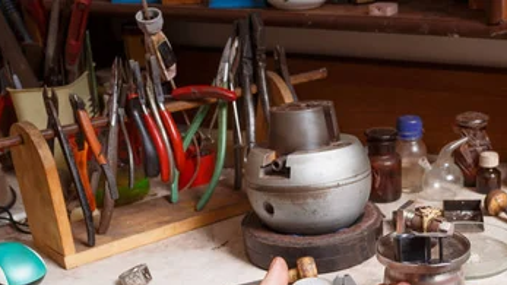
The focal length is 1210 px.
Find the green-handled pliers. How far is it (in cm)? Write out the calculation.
Pixel: (221, 122)
Edges: (200, 209), (230, 38)
Size in the image = √((230 - 200)² + (209 - 38)²) = 174 px
Actual size ≈ 16.7 cm
Distance = focal length × actual size / size in the image = 1210 × 16.7 / 174 = 116.1 cm
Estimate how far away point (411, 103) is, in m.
1.332
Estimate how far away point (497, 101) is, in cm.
129.1
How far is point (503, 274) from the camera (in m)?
1.068
